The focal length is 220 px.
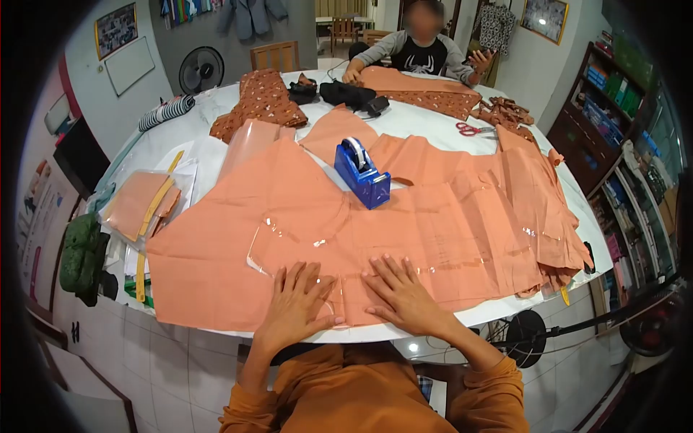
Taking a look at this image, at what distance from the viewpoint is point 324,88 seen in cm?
73.1

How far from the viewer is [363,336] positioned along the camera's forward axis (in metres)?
0.350

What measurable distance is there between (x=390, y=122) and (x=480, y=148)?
1.033 feet

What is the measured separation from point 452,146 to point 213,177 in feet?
2.342

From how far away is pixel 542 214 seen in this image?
396mm

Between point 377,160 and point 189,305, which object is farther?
point 377,160

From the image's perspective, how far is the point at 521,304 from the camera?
369mm

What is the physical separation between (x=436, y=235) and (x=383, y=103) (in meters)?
0.510

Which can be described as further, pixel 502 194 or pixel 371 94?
pixel 371 94

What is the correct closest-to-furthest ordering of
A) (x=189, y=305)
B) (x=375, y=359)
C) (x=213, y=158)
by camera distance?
(x=189, y=305) < (x=375, y=359) < (x=213, y=158)

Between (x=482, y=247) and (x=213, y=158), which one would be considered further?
(x=213, y=158)

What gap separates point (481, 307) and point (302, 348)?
43.0 cm

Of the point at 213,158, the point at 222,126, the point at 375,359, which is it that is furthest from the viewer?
the point at 222,126

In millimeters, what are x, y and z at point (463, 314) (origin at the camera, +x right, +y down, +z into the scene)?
(203, 168, 357)

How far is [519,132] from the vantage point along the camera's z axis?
2.269ft

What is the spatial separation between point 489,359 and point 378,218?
0.369 meters

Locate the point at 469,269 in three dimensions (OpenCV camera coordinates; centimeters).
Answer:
(23.5, 9.2, 40.6)

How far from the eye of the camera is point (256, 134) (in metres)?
0.576

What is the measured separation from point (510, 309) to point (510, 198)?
0.275 metres

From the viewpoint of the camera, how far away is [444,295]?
0.377 meters

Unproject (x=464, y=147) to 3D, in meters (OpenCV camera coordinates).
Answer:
(0.358, -0.253, 0.630)

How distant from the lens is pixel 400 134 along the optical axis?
0.635 m

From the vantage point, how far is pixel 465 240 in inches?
17.42
